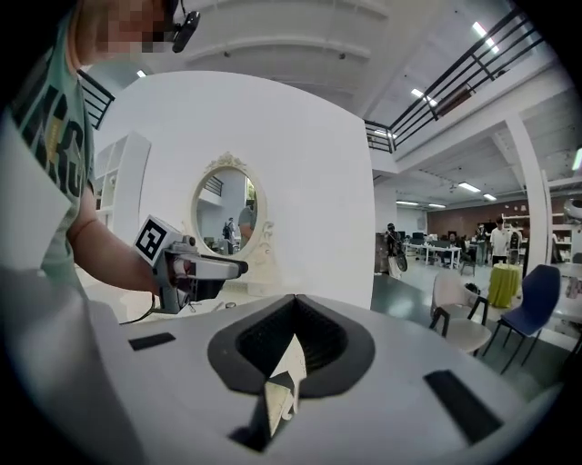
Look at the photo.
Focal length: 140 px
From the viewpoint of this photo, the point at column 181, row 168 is 78.8 cm away.
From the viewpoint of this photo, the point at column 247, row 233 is 84.3 cm away.
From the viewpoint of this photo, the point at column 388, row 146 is 257.7 cm away.
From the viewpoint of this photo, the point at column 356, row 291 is 88.2 cm away.
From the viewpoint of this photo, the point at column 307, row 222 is 85.5 cm away.
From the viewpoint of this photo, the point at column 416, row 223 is 513.9 cm away.
